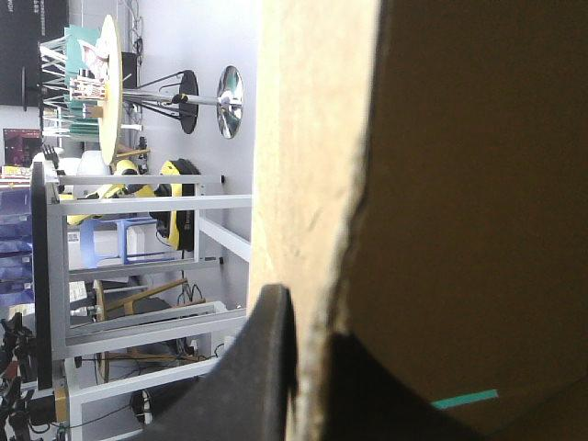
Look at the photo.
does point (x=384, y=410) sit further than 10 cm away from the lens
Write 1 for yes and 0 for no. 0
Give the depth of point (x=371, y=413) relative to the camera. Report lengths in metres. approximately 0.063 m
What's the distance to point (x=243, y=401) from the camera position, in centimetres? approximately 6.8 cm
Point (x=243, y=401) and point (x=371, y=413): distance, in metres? approximately 0.019 m
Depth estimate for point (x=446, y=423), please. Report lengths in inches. approximately 2.4 in
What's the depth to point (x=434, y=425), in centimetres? approximately 6.0 cm
